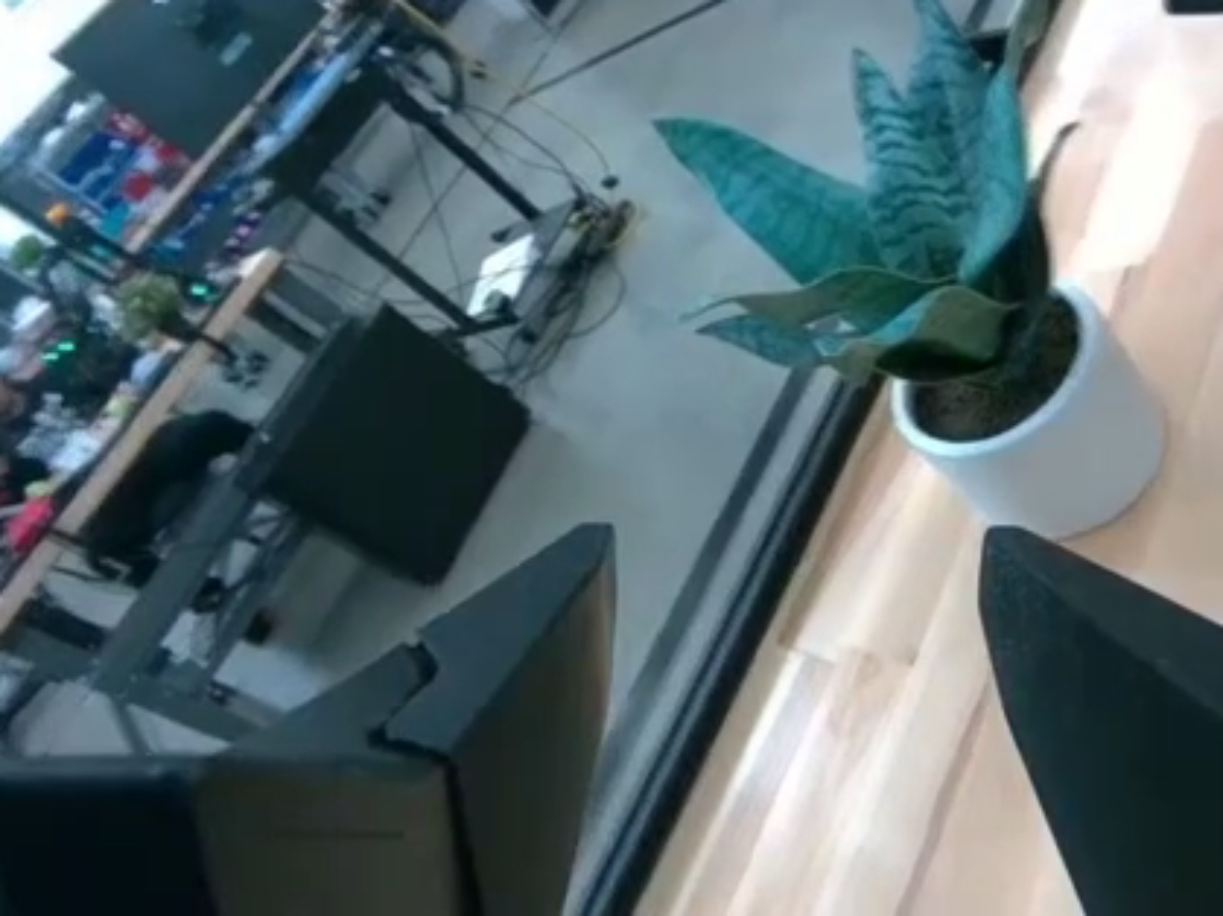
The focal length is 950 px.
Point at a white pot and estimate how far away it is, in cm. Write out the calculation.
Pixel: (1052, 476)
Opposite edges: (952, 480), (1136, 372)
Size in the image = sqrt((1136 - 952)^2 + (480 - 372)^2) = 213 px
Physical size ≈ 8.8 cm
Depth = focal length * physical size / size in the image = 950 * 8.8 / 213 = 39.2 cm
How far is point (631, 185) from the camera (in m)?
3.297
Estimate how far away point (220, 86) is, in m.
2.550
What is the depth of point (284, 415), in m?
2.408
